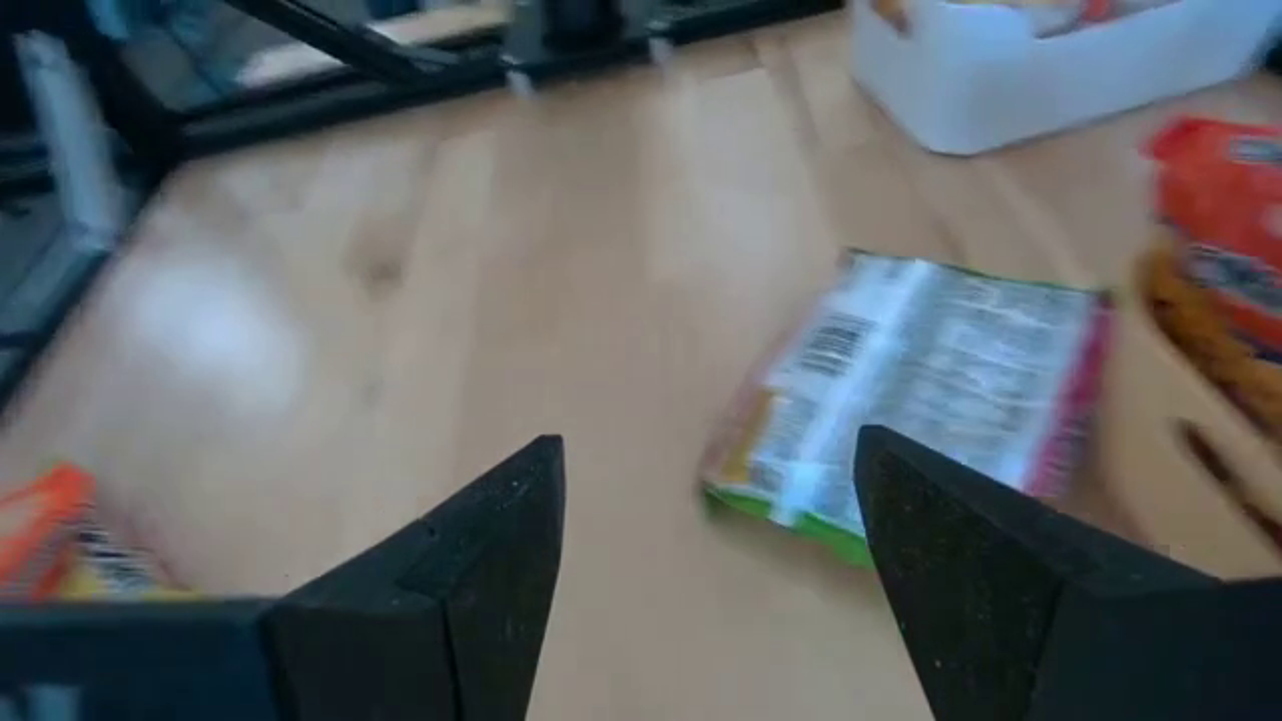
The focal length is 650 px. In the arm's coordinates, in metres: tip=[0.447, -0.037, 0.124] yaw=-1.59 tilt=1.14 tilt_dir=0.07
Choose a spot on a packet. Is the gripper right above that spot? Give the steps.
Packet: pixel (922, 401)
Going straight down, the gripper lands at: (754, 702)
Error right in the picture ~ 0.068 m
Error up in the picture ~ 0.077 m
Picture right, in the arm's axes = (cos(yaw), sin(yaw)) = (cos(-1.59), sin(-1.59)) = (-0.019, -1.000)
Picture up, in the arm's axes = (-sin(yaw), cos(yaw)) = (1.000, -0.019)
Move = error right * picture right + error up * picture up = 0.068 * (-0.019, -1.000) + 0.077 * (1.000, -0.019) = (0.076, -0.069) m
New position = tip + move = (0.447, -0.037) + (0.076, -0.069) = (0.523, -0.106) m
Distance to move = sqrt(0.076**2 + (-0.069)**2) = 0.103 m
Lined up (within 0.02 m)? 0.103 >= 0.02, so no
